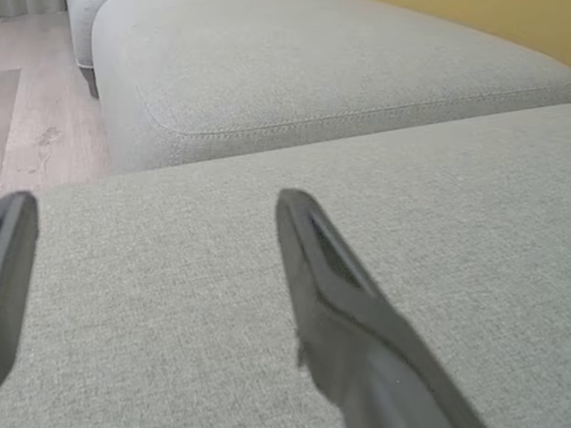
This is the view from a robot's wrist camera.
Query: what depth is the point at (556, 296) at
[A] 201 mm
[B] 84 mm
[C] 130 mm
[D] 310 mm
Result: [D]
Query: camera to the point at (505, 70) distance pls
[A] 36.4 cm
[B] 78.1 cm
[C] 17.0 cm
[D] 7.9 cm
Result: [B]
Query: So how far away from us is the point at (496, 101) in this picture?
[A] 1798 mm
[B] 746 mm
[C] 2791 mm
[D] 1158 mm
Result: [B]
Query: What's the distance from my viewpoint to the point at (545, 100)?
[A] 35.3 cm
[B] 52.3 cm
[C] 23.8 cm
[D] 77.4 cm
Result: [D]
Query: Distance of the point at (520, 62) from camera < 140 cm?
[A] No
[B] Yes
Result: [B]
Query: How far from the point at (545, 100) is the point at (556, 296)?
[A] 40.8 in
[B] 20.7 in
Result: [B]
